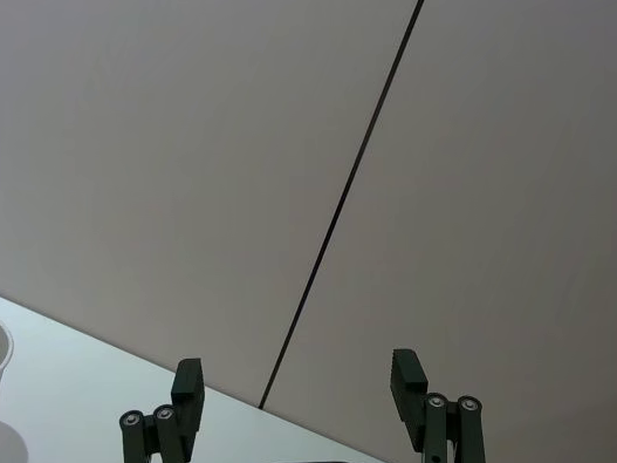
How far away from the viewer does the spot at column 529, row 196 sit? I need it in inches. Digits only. 17.5
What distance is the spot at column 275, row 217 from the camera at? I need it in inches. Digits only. 19.1
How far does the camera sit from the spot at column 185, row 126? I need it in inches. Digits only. 18.4
